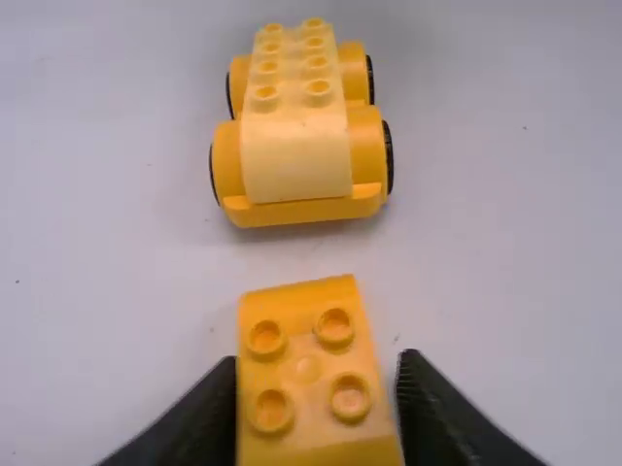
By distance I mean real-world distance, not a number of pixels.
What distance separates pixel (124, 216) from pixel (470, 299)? Approximately 5.2 inches
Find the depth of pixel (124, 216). Approximately 6.0 inches
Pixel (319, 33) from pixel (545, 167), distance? Approximately 4.0 inches
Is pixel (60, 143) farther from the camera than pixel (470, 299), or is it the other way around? Pixel (60, 143)
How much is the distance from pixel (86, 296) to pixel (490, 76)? Approximately 8.0 inches
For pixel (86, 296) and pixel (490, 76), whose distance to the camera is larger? Pixel (490, 76)
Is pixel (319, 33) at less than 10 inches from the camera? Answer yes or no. Yes
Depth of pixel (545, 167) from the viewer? Approximately 5.8 inches
